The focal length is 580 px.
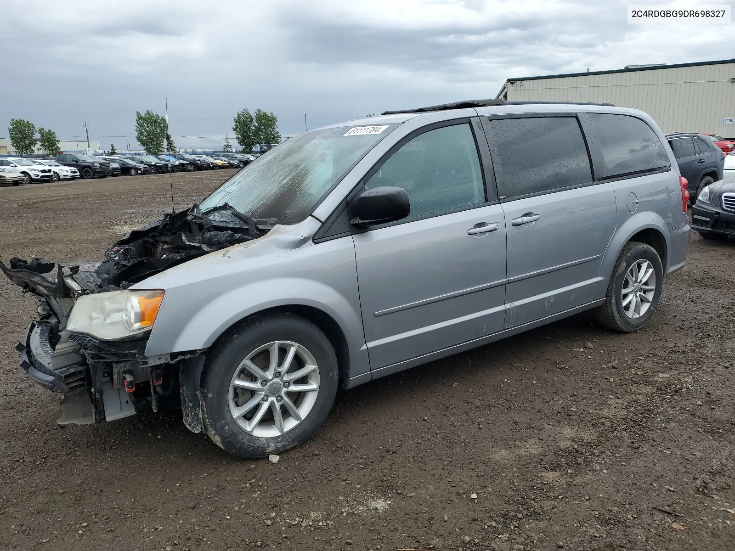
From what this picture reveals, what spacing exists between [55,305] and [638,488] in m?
3.17

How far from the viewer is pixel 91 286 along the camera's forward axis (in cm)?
313

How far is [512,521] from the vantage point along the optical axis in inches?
103

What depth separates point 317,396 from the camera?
328 centimetres

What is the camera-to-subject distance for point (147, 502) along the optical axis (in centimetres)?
286

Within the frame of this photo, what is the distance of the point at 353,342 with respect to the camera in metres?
3.35

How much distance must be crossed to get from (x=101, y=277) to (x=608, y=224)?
3.60 m

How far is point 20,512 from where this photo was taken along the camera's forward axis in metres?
2.80

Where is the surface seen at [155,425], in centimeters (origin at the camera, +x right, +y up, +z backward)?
(-132, -93, -360)

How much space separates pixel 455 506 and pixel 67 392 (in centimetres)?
200

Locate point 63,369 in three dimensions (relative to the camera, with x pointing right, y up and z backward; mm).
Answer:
(-1523, -473, -2908)

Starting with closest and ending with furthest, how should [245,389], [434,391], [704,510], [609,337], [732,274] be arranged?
[704,510]
[245,389]
[434,391]
[609,337]
[732,274]

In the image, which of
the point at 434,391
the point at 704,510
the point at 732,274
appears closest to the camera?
the point at 704,510

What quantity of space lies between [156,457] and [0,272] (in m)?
6.51

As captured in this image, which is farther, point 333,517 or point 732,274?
point 732,274

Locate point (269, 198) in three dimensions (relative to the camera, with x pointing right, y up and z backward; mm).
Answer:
(-619, 491, -3678)

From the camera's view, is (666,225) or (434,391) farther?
(666,225)

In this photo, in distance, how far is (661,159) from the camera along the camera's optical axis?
4.96m

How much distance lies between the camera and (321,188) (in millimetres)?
3451

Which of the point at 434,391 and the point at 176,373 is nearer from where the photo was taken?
the point at 176,373

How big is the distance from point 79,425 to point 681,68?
3813cm

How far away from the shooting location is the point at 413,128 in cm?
362

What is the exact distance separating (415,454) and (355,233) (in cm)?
128
